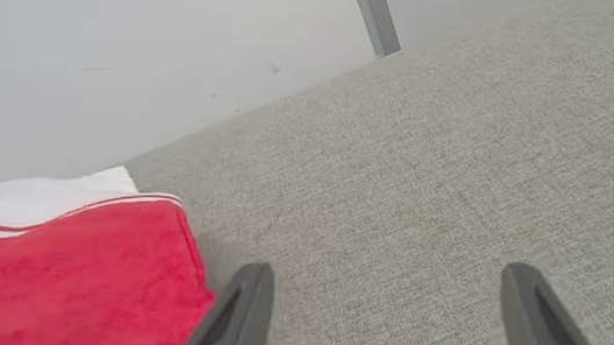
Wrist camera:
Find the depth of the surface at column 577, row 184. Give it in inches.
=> Around 7.8 inches.
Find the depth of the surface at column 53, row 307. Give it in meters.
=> Close to 0.160 meters.
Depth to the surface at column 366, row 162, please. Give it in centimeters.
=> Somewhere near 25.8 centimeters.
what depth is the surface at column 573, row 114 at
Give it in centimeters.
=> Around 23.6 centimeters.
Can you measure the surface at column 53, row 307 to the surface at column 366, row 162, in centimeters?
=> Best guess: 14.2 centimeters.
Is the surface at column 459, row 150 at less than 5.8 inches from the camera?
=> No
